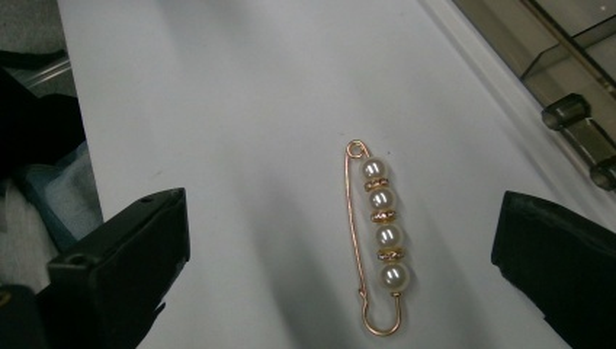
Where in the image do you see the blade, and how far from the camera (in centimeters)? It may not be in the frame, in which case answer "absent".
absent
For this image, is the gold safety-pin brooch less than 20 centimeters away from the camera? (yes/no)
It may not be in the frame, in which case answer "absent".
yes
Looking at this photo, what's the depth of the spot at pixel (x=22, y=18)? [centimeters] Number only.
130.6
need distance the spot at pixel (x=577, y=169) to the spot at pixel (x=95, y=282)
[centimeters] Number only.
15.5
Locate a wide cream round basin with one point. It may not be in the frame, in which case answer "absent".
absent
